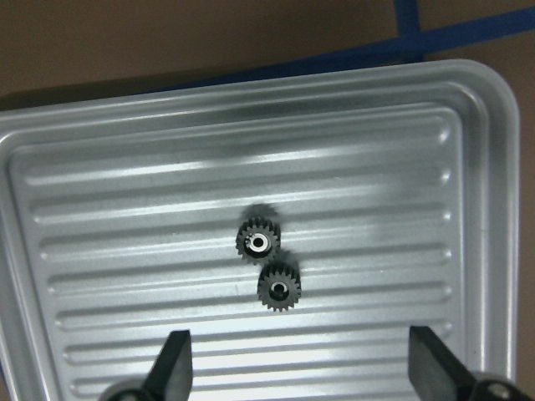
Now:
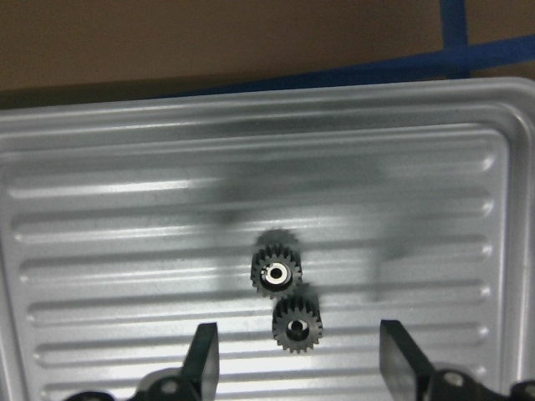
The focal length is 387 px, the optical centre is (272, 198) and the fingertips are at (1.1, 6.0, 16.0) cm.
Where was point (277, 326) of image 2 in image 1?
[261, 288]
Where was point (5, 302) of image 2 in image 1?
[29, 276]
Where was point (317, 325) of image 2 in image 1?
[295, 286]
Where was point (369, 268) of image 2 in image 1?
[342, 236]
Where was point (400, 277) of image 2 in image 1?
[370, 243]
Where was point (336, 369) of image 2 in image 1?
[317, 326]
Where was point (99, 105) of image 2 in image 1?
[98, 101]
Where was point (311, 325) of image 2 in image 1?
[290, 286]
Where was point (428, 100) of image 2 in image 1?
[385, 84]
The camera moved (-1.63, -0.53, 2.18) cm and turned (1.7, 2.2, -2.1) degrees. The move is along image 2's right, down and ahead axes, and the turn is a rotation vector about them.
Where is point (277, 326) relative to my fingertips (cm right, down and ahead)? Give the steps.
In image 1: (261, 288)
Lens distortion: small
With the camera's turn undone = (261, 288) rotated by (-1.7, -2.2, 2.1) degrees = (242, 300)
Parallax in x = 242 - 277 = -35 px
Pixels from centre = 242 - 272 = -30 px
Depth = (focal length · move right - pixels from centre · move ahead) / parallax = (387 · (-1.63) - (-30) · 2.18) / (-35) = (-630.81 - (-65.4)) / (-35) = -565.41 / (-35) = 16.2 cm
Right of the camera = (x - centre x) · depth / focal length = (277 - 272) · 16.2 / 387 = 0.2 cm
Down from the camera = (y - centre y) · depth / focal length = (326 - 198) · 16.2 / 387 = 5.4 cm
Offset = (right, down, depth) - fingertips = (0.2, 5.4, 16.2) - (1.1, 6.0, 16.0) = (-0.9, -0.6, 0.2) cm
If I closed now, would that point be between the fingertips? yes
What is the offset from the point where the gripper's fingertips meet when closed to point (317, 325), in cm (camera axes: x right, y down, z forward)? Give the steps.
In image 1: (295, 286)
Lens distortion: small
With the camera's turn undone = (295, 286) rotated by (-1.7, -2.2, 2.1) degrees = (277, 299)
Parallax in x = 277 - 317 = -40 px
Pixels from centre = 277 - 272 = 5 px
Depth = (focal length · move right - pixels from centre · move ahead) / parallax = (387 · (-1.63) - 5 · 2.18) / (-40) = (-630.81 - 10.9) / (-40) = -641.71 / (-40) = 16.0 cm
Right of the camera = (x - centre x) · depth / focal length = (317 - 272) · 16.0 / 387 = 1.9 cm
Down from the camera = (y - centre y) · depth / focal length = (325 - 198) · 16.0 / 387 = 5.3 cm
Offset = (right, down, depth) - fingertips = (1.9, 5.3, 16.0) - (1.1, 6.0, 16.0) = (0.8, -0.7, 0.0) cm
If I closed now, would that point be between the fingertips? yes
